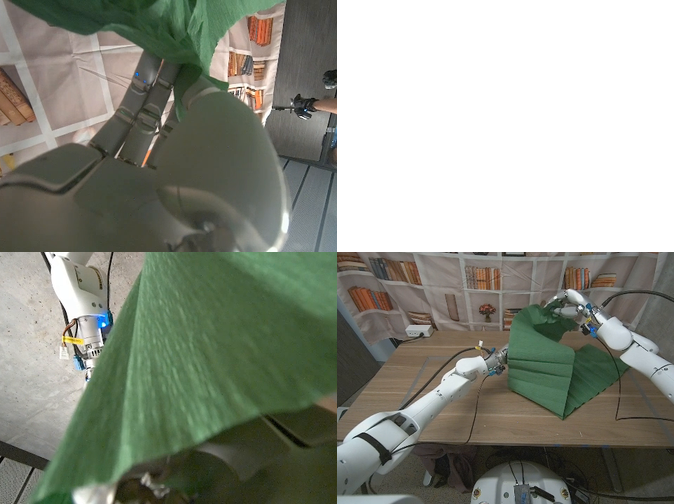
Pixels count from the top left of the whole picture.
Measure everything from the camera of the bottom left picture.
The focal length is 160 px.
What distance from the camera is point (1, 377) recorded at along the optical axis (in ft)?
2.96

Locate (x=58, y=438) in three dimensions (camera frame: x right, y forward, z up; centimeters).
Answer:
(-80.5, 120.2, -41.1)

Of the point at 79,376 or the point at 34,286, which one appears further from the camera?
the point at 79,376

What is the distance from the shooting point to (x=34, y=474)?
3.959ft

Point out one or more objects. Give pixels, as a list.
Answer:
- paper (240,343)

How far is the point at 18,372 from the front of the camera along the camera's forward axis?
90.1 cm

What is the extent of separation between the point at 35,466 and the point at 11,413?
454 millimetres

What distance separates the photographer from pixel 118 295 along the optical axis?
76.8 cm

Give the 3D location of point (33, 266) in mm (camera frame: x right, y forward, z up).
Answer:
(-529, 670, 405)

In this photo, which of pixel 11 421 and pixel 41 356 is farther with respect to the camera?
pixel 11 421

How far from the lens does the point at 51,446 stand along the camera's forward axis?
1.24 m

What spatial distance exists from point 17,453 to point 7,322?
0.91 meters

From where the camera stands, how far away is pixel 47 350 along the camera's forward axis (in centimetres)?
85.4

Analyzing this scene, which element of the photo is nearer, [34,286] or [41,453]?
[34,286]

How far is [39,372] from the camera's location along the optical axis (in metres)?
0.92

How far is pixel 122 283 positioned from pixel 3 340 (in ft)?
2.03

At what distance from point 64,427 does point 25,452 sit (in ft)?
1.27

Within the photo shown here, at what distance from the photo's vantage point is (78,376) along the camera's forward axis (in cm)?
94.9
